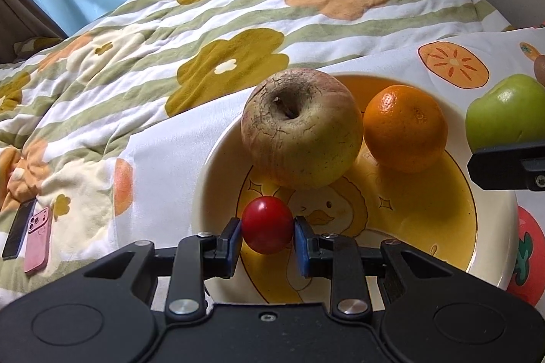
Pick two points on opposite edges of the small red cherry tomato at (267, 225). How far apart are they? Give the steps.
Real size ≈ 3.0 cm
Opposite edges: (267, 196), (267, 254)
Apparent size = 254 - 196 = 58 px
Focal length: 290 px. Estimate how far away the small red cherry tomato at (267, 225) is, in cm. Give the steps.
Distance from the camera = focal length × real size / apparent size = 290 × 3.0 / 58 = 15.0 cm
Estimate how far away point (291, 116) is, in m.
0.151
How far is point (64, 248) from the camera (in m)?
0.387
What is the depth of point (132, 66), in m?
0.667
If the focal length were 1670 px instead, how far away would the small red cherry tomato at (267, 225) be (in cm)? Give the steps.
Distance from the camera = focal length × real size / apparent size = 1670 × 3.0 / 58 = 86.4 cm
